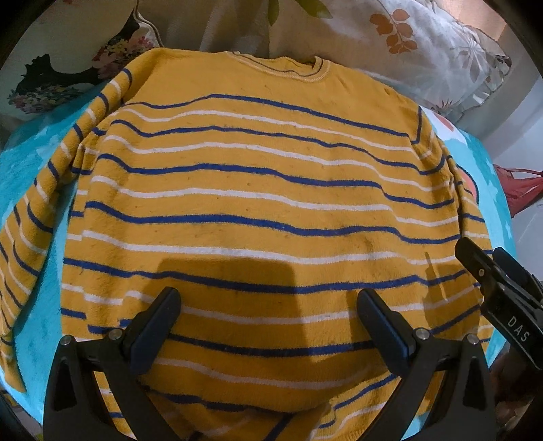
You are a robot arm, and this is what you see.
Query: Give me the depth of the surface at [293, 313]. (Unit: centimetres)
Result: 10.9 centimetres
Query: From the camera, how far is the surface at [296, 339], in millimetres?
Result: 102 millimetres
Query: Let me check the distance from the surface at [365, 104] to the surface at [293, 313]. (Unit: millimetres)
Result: 222 millimetres
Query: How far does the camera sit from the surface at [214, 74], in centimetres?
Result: 16.9 centimetres
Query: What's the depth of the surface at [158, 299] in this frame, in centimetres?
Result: 8.7 centimetres
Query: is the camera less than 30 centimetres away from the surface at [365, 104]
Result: yes
